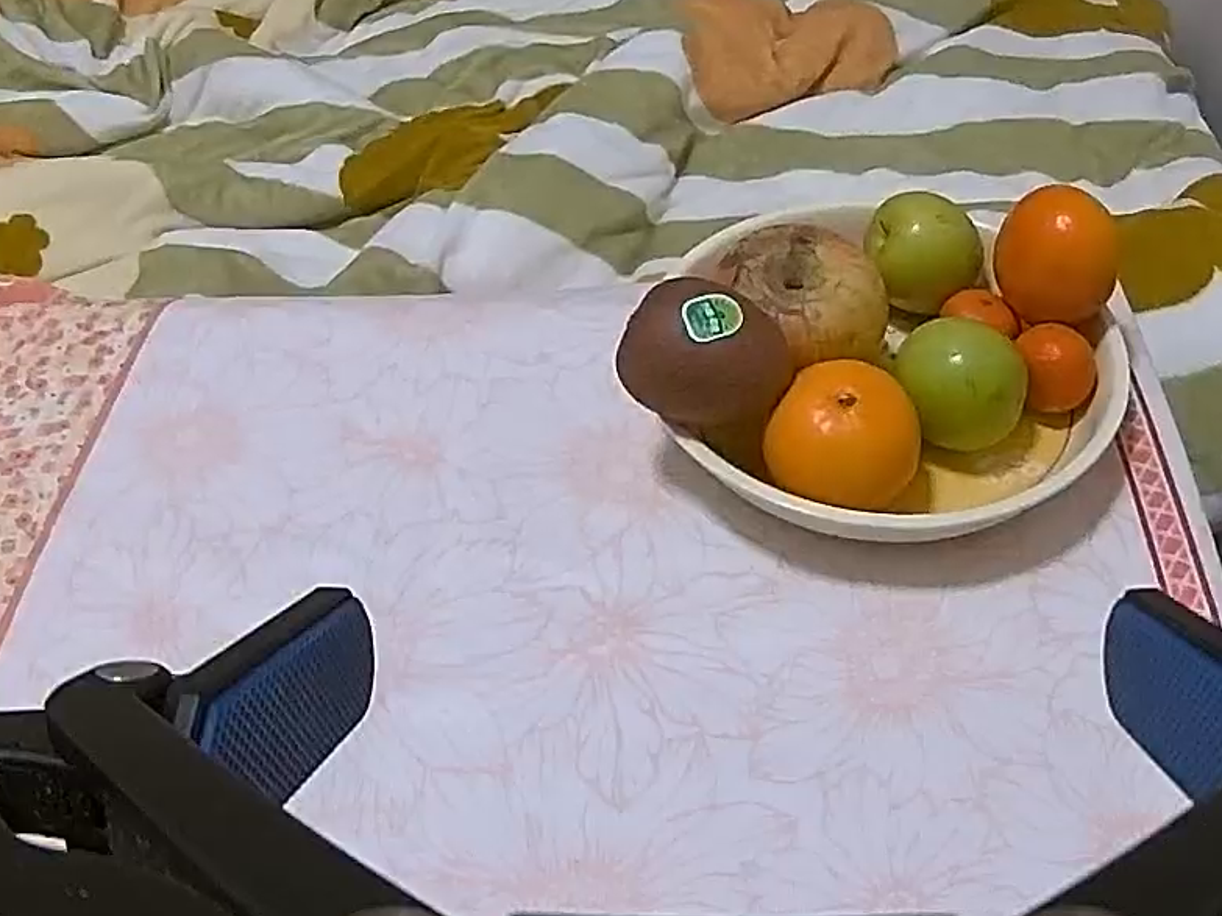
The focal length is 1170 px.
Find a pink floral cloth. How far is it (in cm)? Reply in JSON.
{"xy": [401, 490], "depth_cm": 45.9}
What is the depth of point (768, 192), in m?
0.968
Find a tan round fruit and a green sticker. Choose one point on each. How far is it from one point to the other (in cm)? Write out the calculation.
Tan round fruit: at (807, 287), depth ≈ 46.0 cm
Green sticker: at (712, 320), depth ≈ 41.8 cm
Gap in the image plane ≈ 3.9 cm
Depth gap = 46.0 - 41.8 = 4.2 cm
Straight-line distance = √(gap in the image plane² + depth gap²) = √(3.9² + 4.2²) = 5.7 cm
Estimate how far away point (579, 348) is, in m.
0.526
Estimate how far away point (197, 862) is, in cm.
6.3
